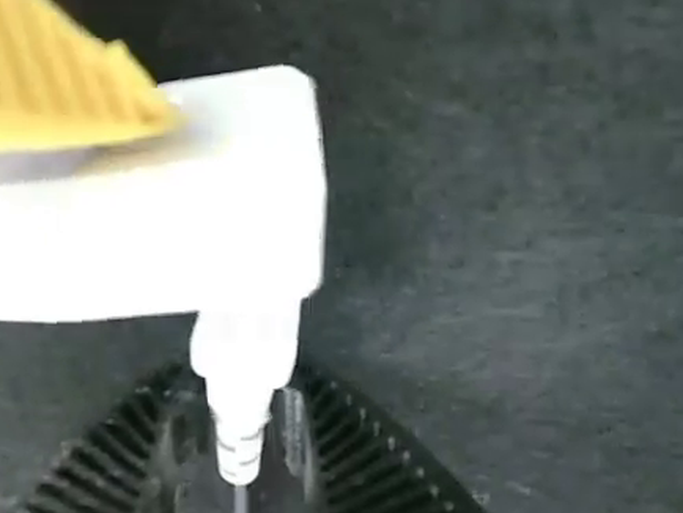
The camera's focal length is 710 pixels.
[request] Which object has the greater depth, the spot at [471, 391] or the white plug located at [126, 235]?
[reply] The spot at [471, 391].
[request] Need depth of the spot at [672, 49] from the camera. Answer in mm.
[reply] About 102 mm.
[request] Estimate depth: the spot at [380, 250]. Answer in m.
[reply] About 0.12 m.
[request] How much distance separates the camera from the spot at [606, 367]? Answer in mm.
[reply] About 127 mm.
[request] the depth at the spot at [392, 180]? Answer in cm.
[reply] About 11 cm.
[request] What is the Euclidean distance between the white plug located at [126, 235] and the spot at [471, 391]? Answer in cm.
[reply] About 8 cm.
